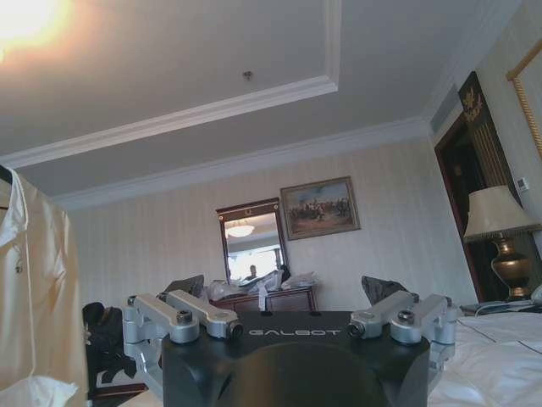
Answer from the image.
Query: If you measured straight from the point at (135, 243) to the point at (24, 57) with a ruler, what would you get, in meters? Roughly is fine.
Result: 2.4 metres
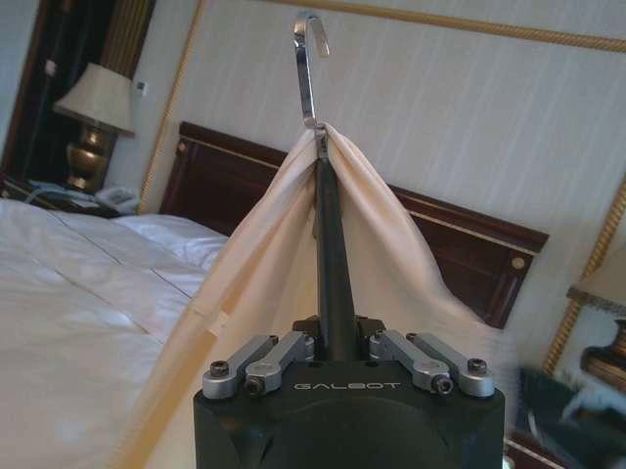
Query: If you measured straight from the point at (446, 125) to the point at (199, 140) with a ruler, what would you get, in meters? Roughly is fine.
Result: 1.3 metres
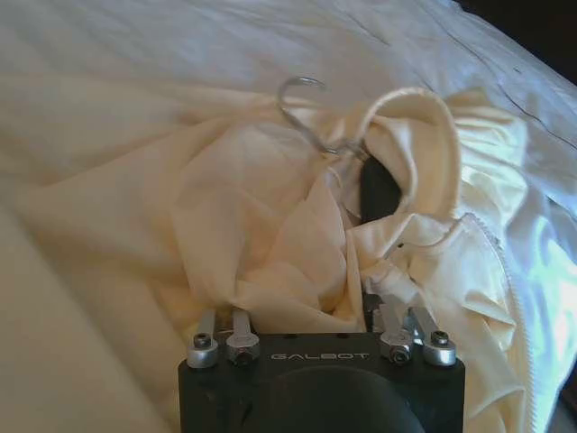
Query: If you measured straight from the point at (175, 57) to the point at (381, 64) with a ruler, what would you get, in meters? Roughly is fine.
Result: 0.4 metres
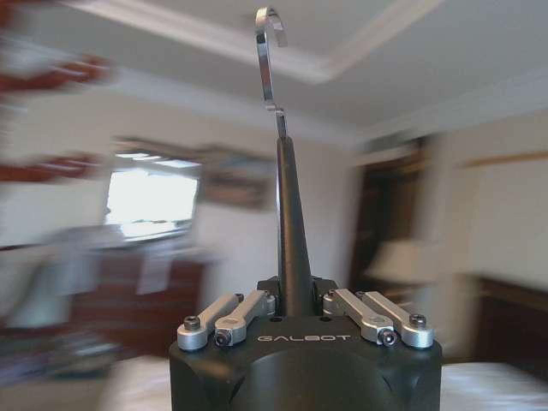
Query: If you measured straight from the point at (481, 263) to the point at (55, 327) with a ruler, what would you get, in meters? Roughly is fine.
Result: 3.3 metres
